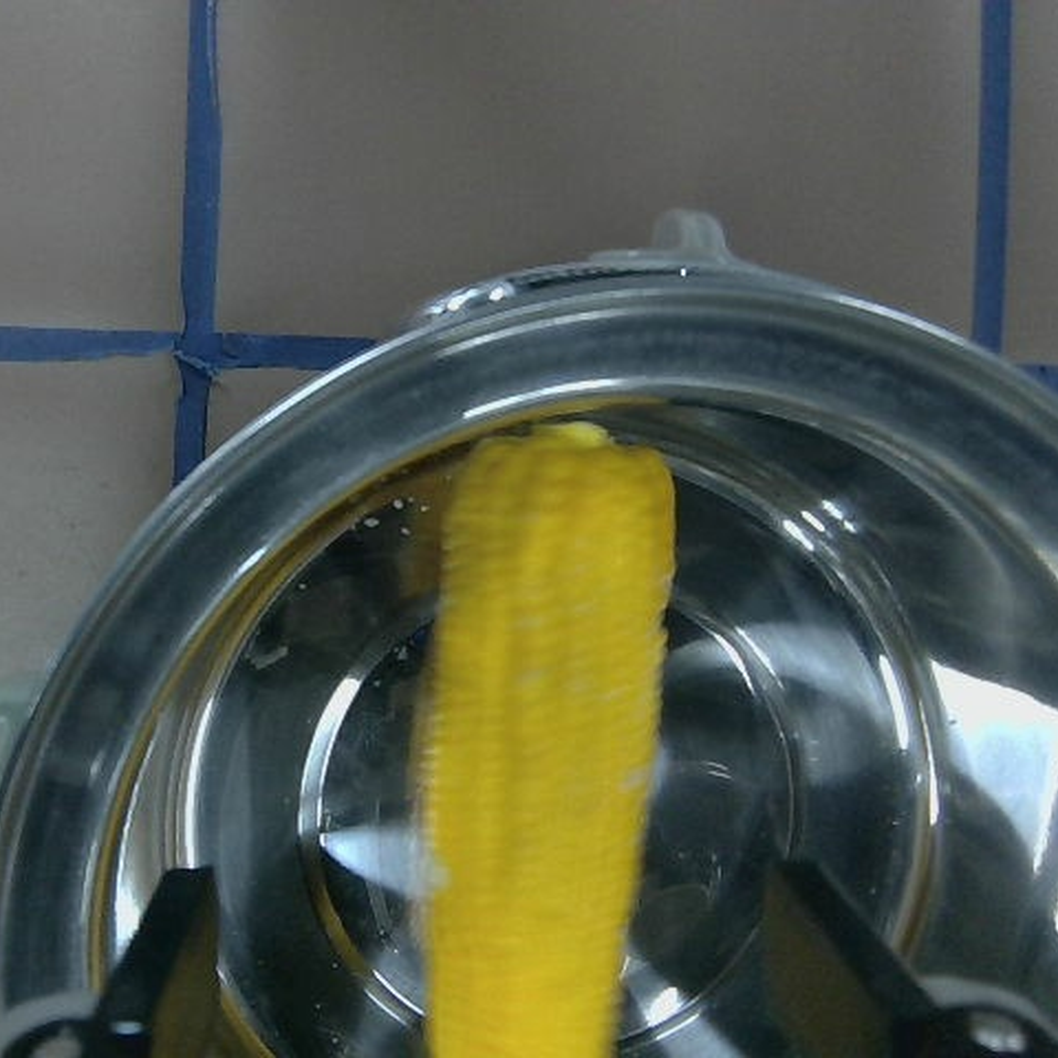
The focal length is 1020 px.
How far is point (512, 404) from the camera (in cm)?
17.4
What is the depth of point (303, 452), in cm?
16.7
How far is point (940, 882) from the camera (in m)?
0.25
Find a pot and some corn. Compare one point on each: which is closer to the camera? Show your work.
Pot: at (887, 671), depth ≈ 25.7 cm
Corn: at (538, 739), depth ≈ 20.6 cm
Comparison: 20.6 < 25.7
Answer: corn
